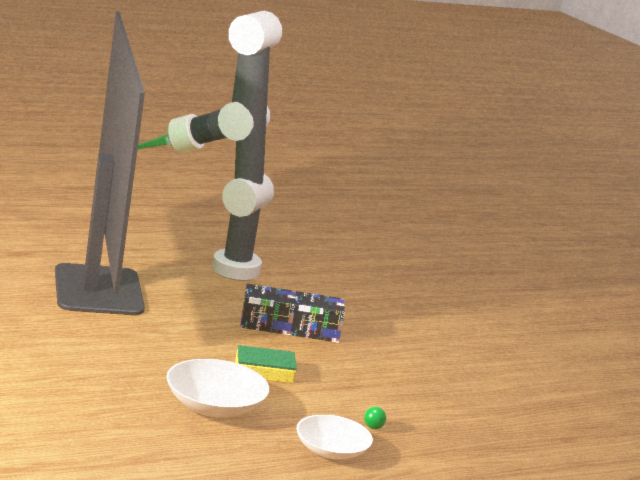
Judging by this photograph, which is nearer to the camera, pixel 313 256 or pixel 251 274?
pixel 251 274

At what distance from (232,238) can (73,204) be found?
0.478 meters

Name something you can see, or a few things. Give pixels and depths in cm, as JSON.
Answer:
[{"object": "sponge", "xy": [268, 362], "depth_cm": 258.5}, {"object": "monitor", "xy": [110, 197], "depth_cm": 272.7}]

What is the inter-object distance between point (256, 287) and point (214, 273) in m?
0.232

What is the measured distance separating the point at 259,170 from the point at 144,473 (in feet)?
3.009

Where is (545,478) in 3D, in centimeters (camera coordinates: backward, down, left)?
(-241.9, 40.8, -38.6)

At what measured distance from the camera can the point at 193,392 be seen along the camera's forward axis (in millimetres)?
2484

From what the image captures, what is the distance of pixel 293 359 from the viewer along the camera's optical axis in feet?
8.580

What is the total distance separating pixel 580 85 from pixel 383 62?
0.796m

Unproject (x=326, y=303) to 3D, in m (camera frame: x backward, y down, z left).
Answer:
(-2.804, 0.126, -0.013)

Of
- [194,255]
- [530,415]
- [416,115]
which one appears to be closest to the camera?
[530,415]

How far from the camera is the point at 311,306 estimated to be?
2.776 m

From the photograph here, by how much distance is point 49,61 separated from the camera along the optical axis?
442.9cm

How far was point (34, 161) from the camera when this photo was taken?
3.513 metres

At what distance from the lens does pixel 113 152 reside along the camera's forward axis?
2.743m

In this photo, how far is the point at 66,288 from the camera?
2798 millimetres

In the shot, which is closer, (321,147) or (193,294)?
(193,294)

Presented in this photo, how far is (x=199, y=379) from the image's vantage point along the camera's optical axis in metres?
2.507
